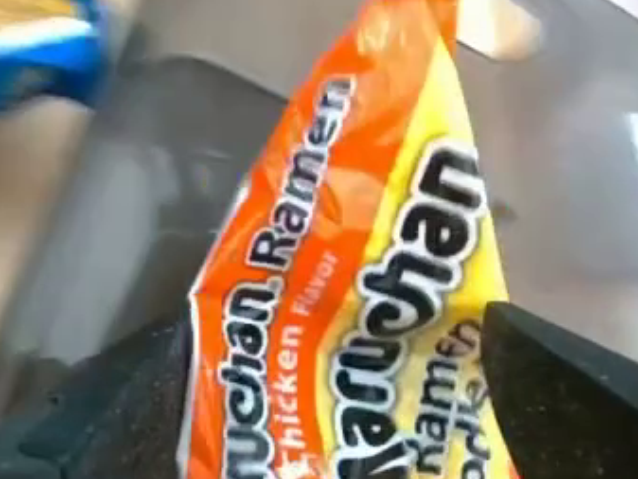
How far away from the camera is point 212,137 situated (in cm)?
18.3

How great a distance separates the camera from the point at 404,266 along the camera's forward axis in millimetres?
112

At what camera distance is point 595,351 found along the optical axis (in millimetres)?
89

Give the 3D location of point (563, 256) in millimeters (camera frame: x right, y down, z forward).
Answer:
(92, 6, 242)

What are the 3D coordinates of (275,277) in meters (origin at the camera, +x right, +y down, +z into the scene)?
(-0.008, 0.007, 0.112)

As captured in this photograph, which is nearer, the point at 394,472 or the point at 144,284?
the point at 394,472

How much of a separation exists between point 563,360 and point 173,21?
15.4cm

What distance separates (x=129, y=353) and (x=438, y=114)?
0.227ft

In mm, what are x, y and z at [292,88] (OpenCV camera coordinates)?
(-9, -50, 203)

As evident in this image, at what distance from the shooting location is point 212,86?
188 mm

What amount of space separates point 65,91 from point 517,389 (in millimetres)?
97

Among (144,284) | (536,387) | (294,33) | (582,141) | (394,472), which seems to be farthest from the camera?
(582,141)

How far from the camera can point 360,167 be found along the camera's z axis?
11.4 cm

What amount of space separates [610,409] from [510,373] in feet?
0.072

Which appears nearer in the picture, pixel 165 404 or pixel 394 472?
pixel 165 404

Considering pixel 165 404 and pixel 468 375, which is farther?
pixel 468 375

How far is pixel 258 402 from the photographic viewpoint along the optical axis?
10.9 centimetres

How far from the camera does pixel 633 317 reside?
0.251m

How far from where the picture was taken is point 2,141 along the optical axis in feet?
0.499

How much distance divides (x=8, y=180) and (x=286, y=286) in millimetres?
85

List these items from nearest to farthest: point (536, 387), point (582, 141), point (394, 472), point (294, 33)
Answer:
point (536, 387) → point (394, 472) → point (294, 33) → point (582, 141)

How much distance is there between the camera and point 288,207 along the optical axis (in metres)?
0.114
